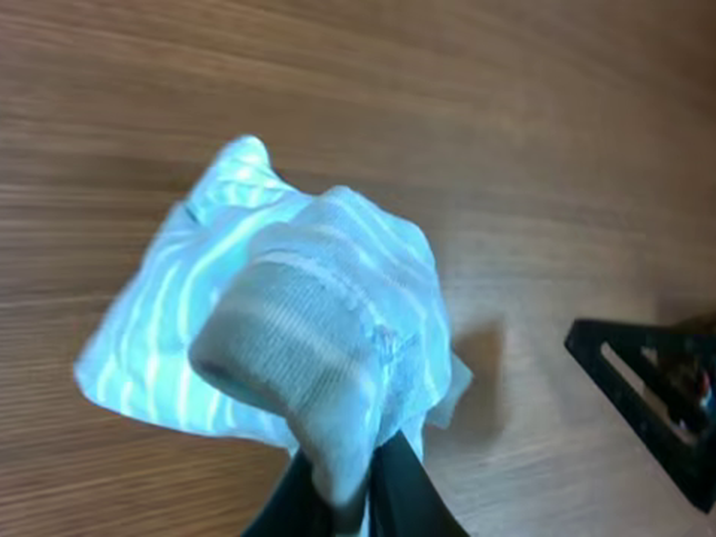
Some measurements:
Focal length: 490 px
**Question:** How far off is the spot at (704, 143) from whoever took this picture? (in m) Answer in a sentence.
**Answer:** Relative to the camera, the spot at (704, 143) sits at a depth of 0.431 m.

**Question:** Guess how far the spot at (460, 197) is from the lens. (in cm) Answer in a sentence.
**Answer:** The depth of the spot at (460, 197) is 28.3 cm.

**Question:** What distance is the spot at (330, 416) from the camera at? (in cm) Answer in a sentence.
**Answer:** Measured from the camera, the spot at (330, 416) is 8.5 cm away.

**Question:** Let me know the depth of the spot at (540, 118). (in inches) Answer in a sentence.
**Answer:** Looking through the camera, the spot at (540, 118) is about 12.8 in away.

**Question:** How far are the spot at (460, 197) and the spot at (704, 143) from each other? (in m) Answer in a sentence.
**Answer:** As the crow flies, the spot at (460, 197) to the spot at (704, 143) is 0.302 m.

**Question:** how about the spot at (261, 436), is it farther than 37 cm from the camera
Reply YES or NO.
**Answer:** NO

